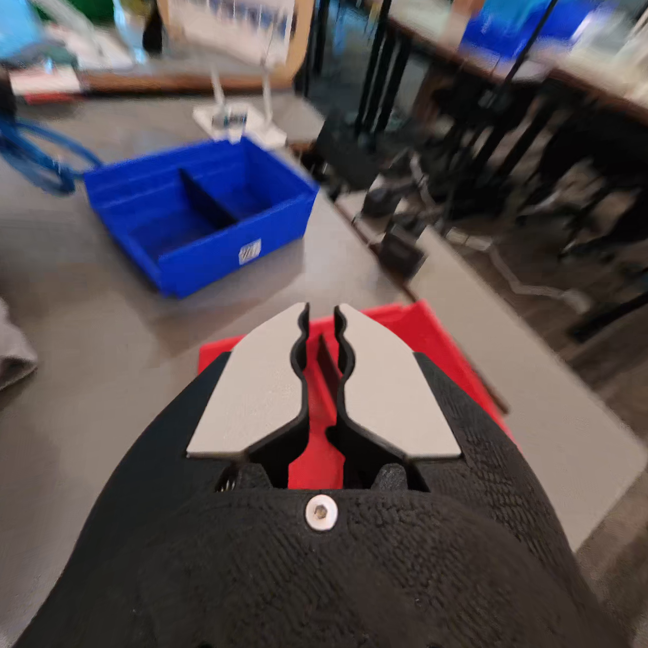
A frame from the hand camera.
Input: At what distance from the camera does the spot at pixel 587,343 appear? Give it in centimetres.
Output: 148 centimeters
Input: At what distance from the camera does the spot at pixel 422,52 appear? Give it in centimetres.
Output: 164 centimeters
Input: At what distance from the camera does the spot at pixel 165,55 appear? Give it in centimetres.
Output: 77 centimeters
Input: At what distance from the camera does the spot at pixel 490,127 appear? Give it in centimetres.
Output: 168 centimeters
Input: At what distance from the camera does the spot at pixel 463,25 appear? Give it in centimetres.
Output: 174 centimeters
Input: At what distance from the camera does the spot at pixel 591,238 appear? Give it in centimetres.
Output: 186 centimeters
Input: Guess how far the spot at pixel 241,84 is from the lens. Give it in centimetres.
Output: 80 centimeters
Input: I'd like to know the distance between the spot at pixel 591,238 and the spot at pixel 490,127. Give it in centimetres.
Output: 103 centimeters
